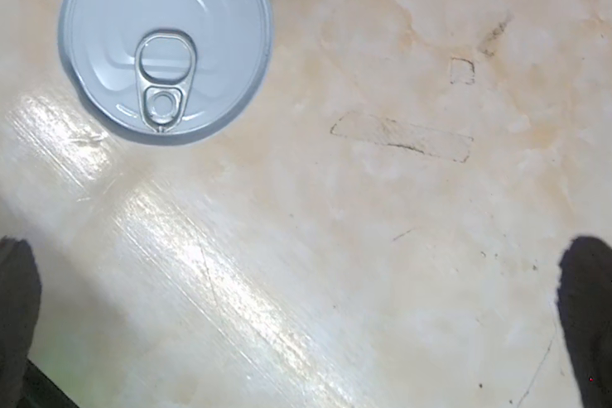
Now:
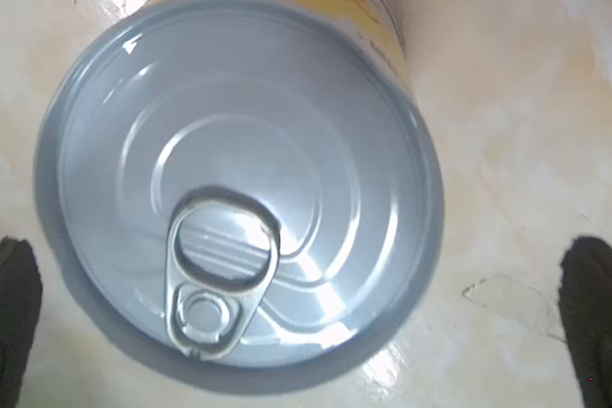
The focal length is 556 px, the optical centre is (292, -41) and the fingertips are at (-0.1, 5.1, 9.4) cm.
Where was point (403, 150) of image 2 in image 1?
out of view
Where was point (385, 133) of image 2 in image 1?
out of view
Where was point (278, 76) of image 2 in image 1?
out of view
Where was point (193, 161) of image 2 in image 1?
[143, 16]
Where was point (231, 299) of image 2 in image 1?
[175, 91]
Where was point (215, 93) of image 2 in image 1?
out of view
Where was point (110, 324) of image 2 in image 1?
[110, 125]
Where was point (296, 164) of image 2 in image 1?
[198, 6]
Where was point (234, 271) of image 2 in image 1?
[174, 74]
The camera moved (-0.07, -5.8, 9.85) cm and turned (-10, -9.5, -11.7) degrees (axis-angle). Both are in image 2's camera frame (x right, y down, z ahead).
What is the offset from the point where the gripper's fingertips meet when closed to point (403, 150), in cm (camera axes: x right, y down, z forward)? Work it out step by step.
Match in image 1: out of view, so can't triangulate
Depth by eye ≈ 9.6 cm
Right of the camera ≈ 1.9 cm
Down from the camera ≈ 3.1 cm
From the fingertips = (right, down, depth) - fingertips = (1.9, 3.1, 9.6) - (-0.1, 5.1, 9.4) = (2.0, -2.0, 0.2) cm
Is that point where the fingertips would close? maybe
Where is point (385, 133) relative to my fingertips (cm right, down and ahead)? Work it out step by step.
Match in image 1: out of view, so can't triangulate
Depth by eye ≈ 9.6 cm
Right of the camera ≈ 1.6 cm
Down from the camera ≈ 2.8 cm
From the fingertips = (right, down, depth) - fingertips = (1.6, 2.8, 9.6) - (-0.1, 5.1, 9.4) = (1.7, -2.3, 0.2) cm
Is that point where the fingertips would close? no
